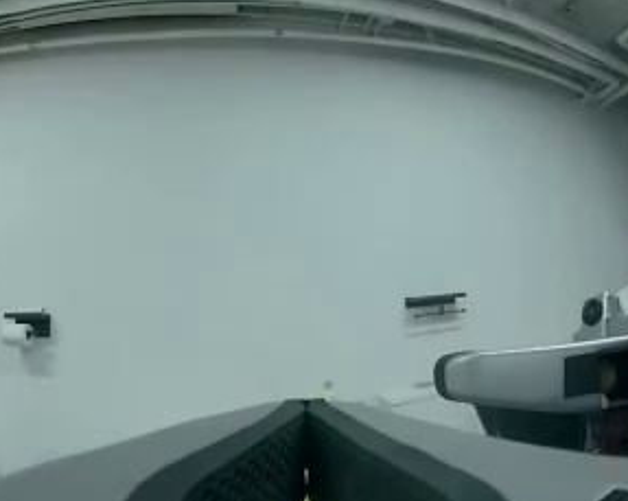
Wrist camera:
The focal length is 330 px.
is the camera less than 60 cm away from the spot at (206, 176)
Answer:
nope
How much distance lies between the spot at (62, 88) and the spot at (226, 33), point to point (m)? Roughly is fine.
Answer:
~0.89 m
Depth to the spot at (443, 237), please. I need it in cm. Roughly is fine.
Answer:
~162 cm
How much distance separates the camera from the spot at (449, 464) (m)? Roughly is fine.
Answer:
~0.07 m
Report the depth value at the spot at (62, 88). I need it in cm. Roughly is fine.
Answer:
~130 cm
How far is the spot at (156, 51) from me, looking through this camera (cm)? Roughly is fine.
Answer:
~145 cm
